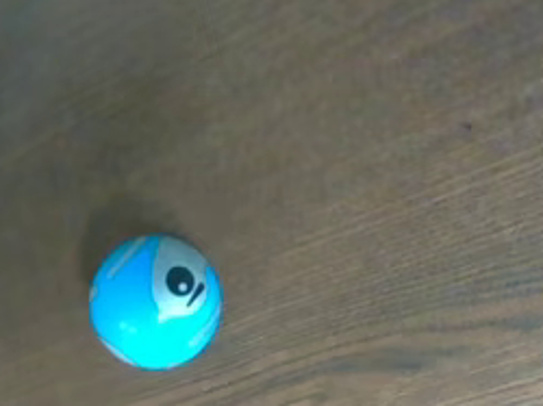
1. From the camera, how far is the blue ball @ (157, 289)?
about 29.7 cm
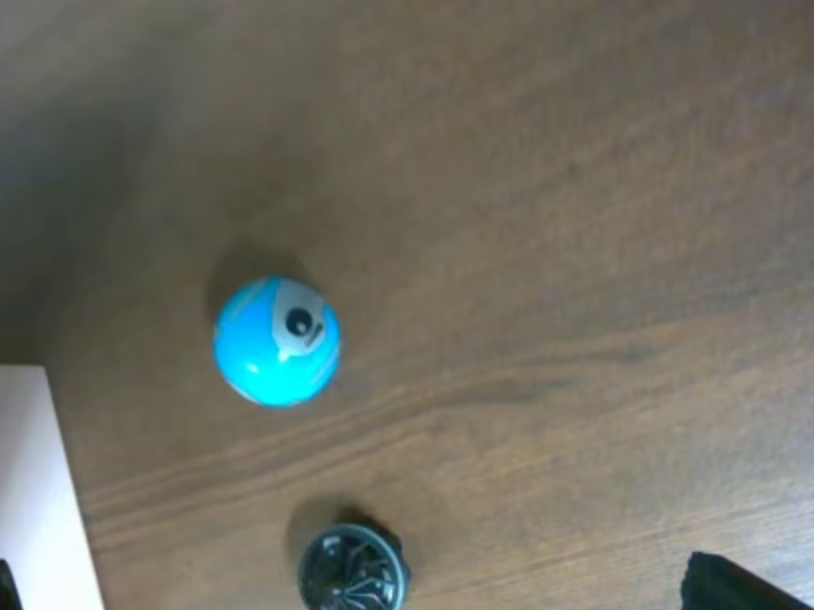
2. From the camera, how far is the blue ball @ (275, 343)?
about 28.4 cm
